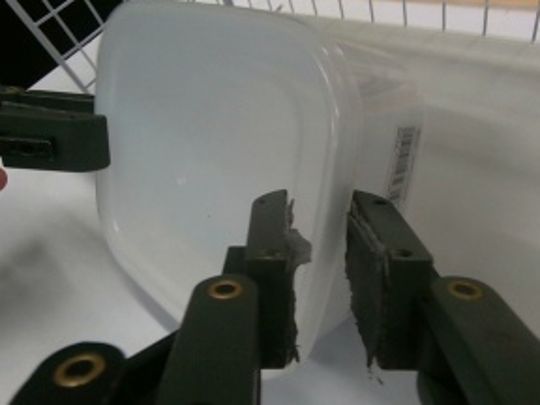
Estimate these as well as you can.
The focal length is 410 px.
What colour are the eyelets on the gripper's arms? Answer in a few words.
Brass or gold

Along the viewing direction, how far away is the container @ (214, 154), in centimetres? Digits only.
13.8

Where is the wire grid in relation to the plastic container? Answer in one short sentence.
The wire grid is behind the plastic container, along the top of the photo.

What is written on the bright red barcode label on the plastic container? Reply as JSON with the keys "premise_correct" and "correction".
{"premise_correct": false, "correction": "The barcode label isn't bright red; it is pale with dark bars, and no writing on it can be read."}

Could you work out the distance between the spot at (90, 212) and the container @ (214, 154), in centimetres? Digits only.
17.4

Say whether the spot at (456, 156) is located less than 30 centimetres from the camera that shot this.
Yes.

